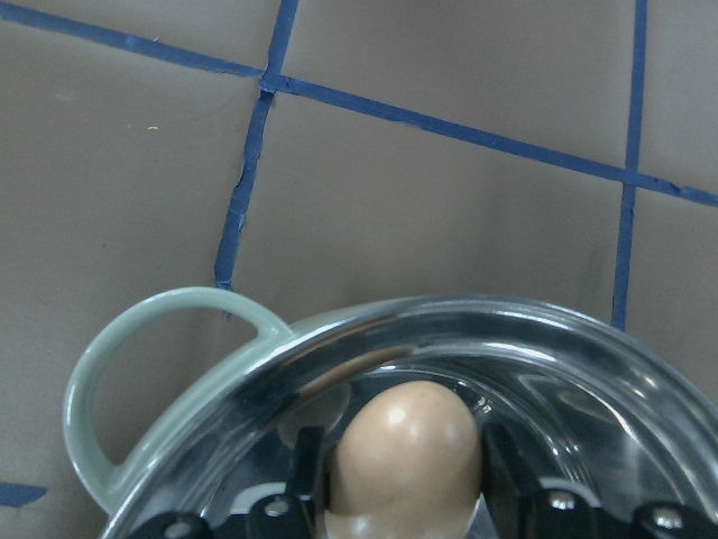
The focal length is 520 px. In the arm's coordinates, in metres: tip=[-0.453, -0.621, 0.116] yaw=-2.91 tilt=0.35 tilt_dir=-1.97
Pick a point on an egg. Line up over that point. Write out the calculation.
Egg: pixel (405, 468)
Going straight down, the gripper lands at: (402, 457)
Gap right in the image ≈ -0.003 m
Gap up in the image ≈ 0.000 m
Image right, in the arm's axes = (cos(yaw), sin(yaw)) = (cos(-2.91), sin(-2.91)) = (-0.973, -0.230)
Image up, in the arm's axes = (-sin(yaw), cos(yaw)) = (0.230, -0.973)
Move = gap right * image right + gap up * image up = -0.003 * (-0.973, -0.230) + 0.000 * (0.230, -0.973) = (0.003, 0.001) m
Goal = tip + move = (-0.453, -0.621) + (0.003, 0.001) = (-0.450, -0.620) m
Length of the move = sqrt(0.003^2 + 0.001^2) = 0.003 m
Lined up to begin with (within 0.02 m)? 0.003 < 0.02, so yes
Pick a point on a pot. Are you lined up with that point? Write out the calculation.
Pot: pixel (619, 426)
Going straight down, the gripper lands at: (402, 457)
Gap right in the image ≈ 0.096 m
Gap up in the image ≈ 0.004 m
Image right, in the arm's axes = (cos(yaw), sin(yaw)) = (cos(-2.91), sin(-2.91)) = (-0.973, -0.230)
Image up, in the arm's axes = (-sin(yaw), cos(yaw)) = (0.230, -0.973)
Move = gap right * image right + gap up * image up = 0.096 * (-0.973, -0.230) + 0.004 * (0.230, -0.973) = (-0.092, -0.026) m
Goal = tip + move = (-0.453, -0.621) + (-0.092, -0.026) = (-0.545, -0.647) m
Length of the move = sqrt((-0.092)^2 + (-0.026)^2) = 0.096 m
Lined up (within 0.02 m)? 0.096 >= 0.02, so no
